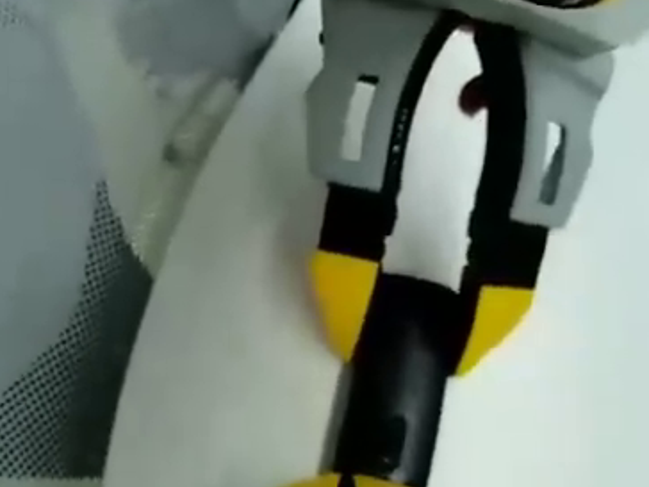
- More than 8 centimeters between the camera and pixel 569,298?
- Yes
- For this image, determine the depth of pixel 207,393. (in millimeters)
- 152 millimeters from the camera.
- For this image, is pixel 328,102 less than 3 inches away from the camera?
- No
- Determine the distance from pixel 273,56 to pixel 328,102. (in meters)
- Looks like 0.158 meters.
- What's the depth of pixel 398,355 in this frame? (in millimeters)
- Looks like 143 millimeters.
